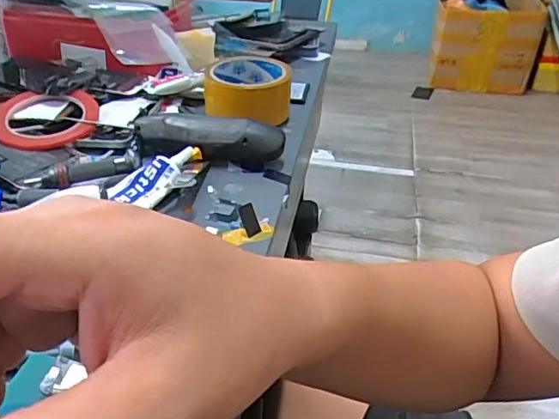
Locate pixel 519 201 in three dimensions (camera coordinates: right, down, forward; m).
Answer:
(0.788, -0.027, 1.847)

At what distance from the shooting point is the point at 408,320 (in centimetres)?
27.3

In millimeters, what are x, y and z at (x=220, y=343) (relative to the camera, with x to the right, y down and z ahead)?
(-18, 39, 152)

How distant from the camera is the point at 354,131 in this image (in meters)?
2.35

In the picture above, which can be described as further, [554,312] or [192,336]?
[554,312]

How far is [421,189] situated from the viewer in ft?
6.27

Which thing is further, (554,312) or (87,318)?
(554,312)

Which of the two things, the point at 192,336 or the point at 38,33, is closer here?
the point at 192,336

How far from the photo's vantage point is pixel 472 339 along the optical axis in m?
0.32

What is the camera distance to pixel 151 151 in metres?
0.50

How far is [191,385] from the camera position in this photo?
0.14m

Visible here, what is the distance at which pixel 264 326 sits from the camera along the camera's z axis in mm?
170

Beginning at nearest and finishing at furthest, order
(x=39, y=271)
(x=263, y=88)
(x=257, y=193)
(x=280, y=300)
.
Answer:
(x=39, y=271) < (x=280, y=300) < (x=257, y=193) < (x=263, y=88)

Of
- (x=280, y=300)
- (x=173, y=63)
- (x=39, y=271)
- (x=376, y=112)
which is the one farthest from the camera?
(x=376, y=112)

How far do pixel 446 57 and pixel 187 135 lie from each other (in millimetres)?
2358

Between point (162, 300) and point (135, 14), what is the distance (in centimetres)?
57.4

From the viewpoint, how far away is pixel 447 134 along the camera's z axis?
2.27 meters

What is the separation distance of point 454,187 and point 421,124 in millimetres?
477

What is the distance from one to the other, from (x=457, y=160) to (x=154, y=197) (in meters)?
1.86

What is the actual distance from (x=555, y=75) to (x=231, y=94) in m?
2.38

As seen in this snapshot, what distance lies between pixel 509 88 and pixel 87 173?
2.56m

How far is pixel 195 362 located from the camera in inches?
5.69

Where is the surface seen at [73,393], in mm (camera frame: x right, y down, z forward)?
(-55, 50, 134)
